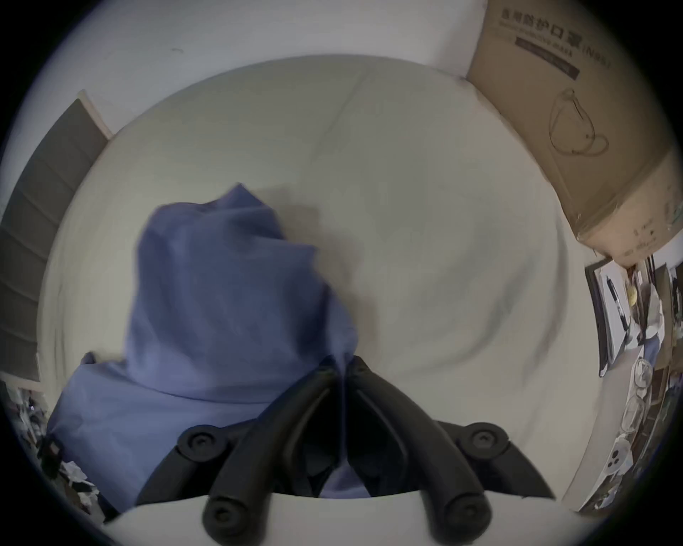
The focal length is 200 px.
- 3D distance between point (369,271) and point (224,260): 8.9 cm
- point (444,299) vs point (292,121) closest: Point (444,299)
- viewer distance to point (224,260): 10.0 cm
